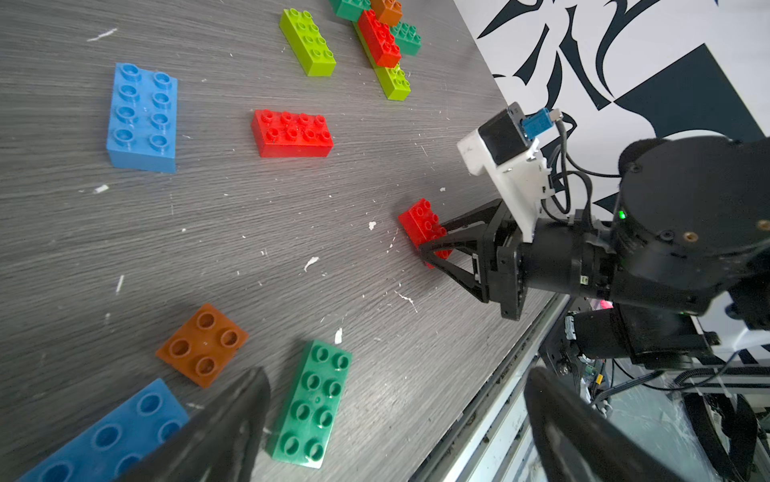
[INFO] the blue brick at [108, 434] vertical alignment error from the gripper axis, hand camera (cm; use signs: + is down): +4
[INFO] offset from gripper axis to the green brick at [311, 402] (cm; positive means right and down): (-5, +8)
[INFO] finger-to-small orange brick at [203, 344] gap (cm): 12
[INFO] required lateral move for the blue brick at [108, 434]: left
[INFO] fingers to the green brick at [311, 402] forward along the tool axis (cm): 4
